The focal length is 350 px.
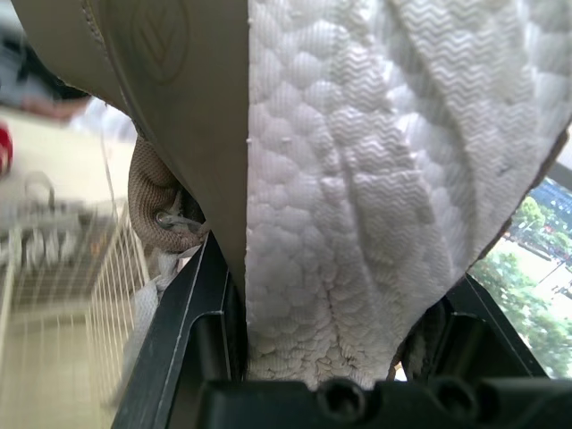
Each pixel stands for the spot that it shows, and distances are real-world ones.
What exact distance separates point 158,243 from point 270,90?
2.08 inches

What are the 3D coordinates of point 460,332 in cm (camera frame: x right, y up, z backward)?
(3.1, -2.1, -6.2)

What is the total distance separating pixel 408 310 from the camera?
0.063m

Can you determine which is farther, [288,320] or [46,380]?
[46,380]

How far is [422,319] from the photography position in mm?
67

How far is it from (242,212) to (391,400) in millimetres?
38

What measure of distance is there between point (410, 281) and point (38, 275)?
0.375 meters

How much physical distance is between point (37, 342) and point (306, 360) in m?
0.375

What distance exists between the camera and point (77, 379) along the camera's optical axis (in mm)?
326

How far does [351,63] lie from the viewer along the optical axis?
0.061 m

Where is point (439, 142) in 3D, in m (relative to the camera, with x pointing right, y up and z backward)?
(0.029, 0.013, -0.065)

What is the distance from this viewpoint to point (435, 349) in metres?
0.065

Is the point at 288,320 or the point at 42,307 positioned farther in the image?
the point at 42,307

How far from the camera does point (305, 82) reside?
0.209 feet

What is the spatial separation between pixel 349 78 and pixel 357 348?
5.1cm

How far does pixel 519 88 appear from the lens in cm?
6.1

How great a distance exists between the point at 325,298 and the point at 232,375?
0.025 meters

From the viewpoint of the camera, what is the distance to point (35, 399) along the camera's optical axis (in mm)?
300

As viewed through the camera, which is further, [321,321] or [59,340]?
[59,340]

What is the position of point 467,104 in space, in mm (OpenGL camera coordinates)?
(32, 19, -62)

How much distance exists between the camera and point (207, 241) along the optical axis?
74 mm
